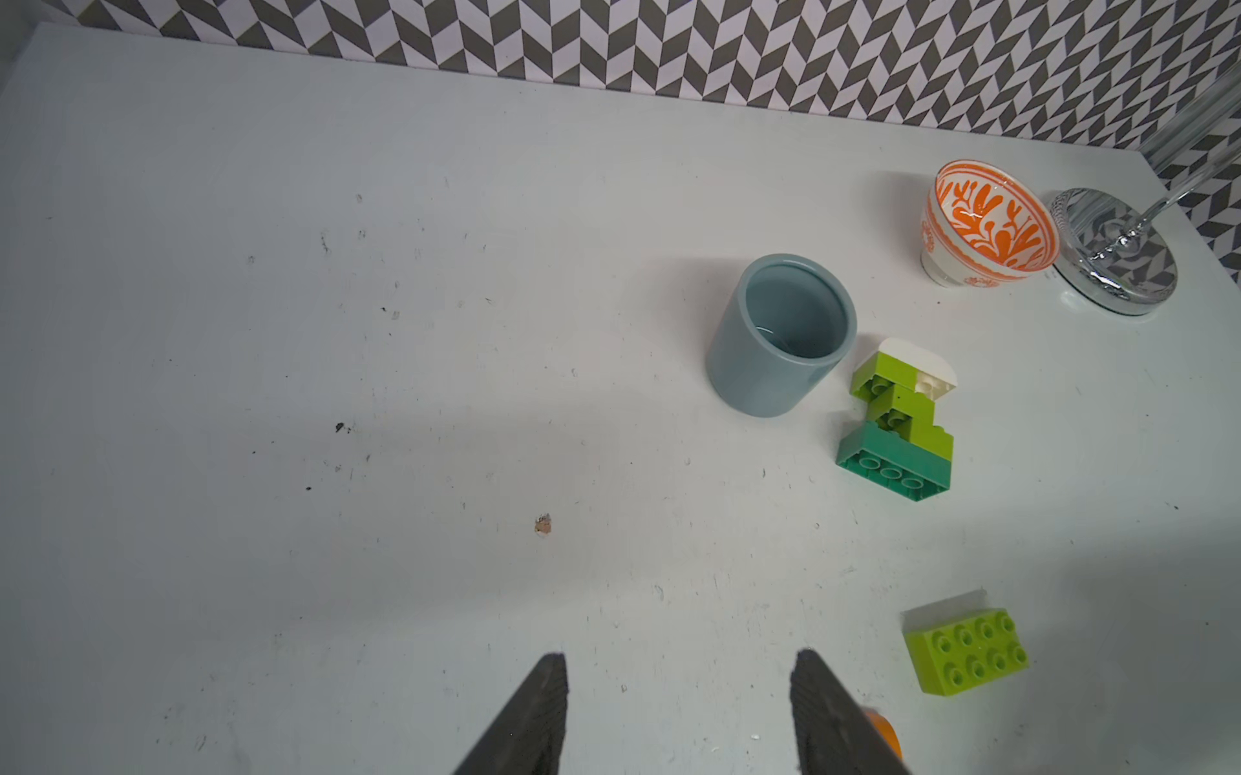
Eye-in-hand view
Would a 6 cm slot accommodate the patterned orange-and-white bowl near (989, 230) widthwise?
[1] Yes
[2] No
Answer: 2
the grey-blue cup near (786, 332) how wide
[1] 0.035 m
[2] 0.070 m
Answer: 2
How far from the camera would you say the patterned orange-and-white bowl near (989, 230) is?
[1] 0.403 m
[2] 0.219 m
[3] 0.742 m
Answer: 1
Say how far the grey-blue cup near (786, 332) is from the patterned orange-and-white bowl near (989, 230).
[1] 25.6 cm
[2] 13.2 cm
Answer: 1
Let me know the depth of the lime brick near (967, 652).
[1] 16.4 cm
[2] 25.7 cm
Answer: 2
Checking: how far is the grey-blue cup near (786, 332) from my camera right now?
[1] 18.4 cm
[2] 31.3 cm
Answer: 2
